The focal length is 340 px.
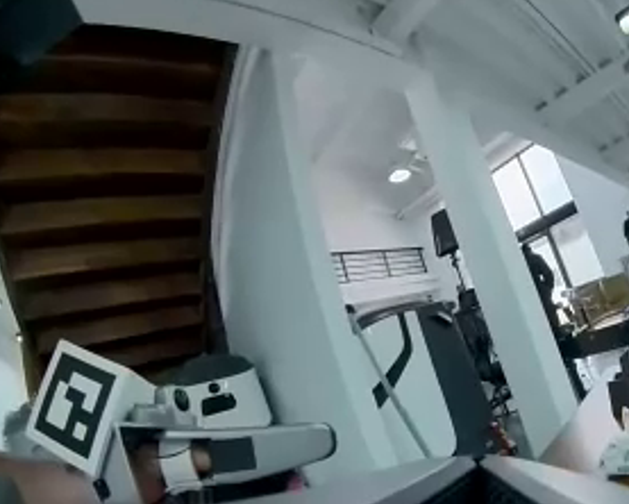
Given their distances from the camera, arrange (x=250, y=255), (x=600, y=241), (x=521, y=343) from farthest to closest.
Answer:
(x=600, y=241) > (x=250, y=255) > (x=521, y=343)

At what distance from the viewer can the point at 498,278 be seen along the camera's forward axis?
1.472 metres

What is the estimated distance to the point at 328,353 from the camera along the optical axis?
1.248 meters

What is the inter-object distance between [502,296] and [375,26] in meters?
1.657

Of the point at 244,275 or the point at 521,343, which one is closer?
the point at 521,343

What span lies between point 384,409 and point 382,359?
9.23 inches

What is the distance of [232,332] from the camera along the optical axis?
267.3 centimetres

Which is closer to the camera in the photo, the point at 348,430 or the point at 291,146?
the point at 348,430

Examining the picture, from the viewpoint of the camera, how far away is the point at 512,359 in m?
1.399

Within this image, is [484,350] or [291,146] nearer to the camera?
[291,146]

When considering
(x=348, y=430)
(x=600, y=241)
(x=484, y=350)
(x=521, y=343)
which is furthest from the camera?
(x=600, y=241)

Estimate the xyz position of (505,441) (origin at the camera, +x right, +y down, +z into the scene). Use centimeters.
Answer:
(91.3, 101.0, 142.6)

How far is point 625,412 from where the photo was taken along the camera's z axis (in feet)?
1.780

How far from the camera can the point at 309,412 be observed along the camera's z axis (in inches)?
58.71

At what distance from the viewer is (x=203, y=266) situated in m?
2.453

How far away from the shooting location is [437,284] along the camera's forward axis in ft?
21.603

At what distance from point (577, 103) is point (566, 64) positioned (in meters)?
0.404

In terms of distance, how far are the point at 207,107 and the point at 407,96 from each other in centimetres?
115.4

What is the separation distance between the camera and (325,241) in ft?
4.557

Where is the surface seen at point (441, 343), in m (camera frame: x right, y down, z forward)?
(0.628, 0.479, 1.652)

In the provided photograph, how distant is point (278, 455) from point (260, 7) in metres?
1.782

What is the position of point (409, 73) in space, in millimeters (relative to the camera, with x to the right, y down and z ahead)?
(489, -1084, 1941)

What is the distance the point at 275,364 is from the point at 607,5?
3022 millimetres
